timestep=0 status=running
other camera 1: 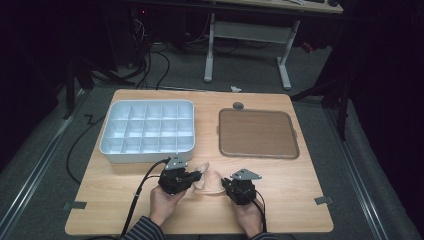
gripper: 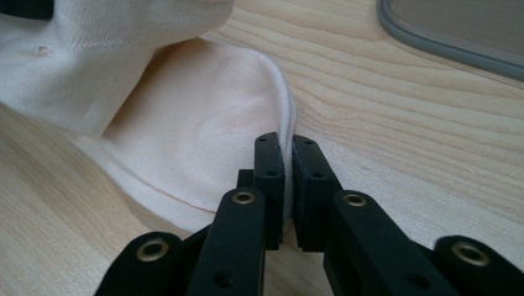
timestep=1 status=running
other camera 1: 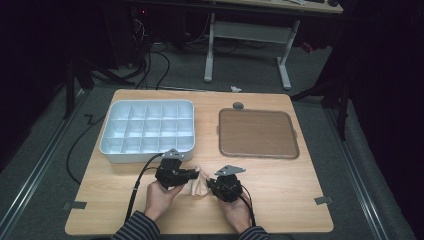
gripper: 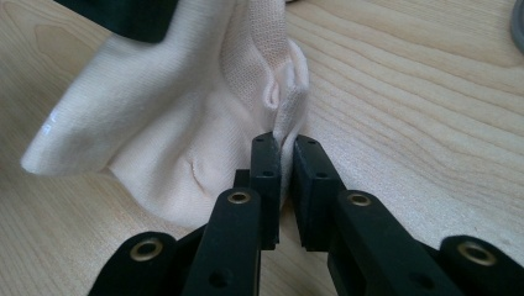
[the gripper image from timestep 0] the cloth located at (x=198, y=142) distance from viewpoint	11 centimetres
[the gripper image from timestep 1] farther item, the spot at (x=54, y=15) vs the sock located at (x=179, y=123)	the spot at (x=54, y=15)
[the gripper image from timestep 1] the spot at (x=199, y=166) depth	10 centimetres
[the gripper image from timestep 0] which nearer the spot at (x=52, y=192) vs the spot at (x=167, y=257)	the spot at (x=167, y=257)
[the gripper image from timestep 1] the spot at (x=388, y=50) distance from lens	14 centimetres
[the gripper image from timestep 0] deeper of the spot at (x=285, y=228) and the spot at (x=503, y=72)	the spot at (x=503, y=72)
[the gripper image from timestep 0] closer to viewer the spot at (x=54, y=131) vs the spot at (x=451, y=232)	the spot at (x=451, y=232)
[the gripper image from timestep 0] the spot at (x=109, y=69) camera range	9 centimetres
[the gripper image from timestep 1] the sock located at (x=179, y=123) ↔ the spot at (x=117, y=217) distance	6 centimetres
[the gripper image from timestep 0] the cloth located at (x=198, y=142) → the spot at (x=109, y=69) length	4 centimetres
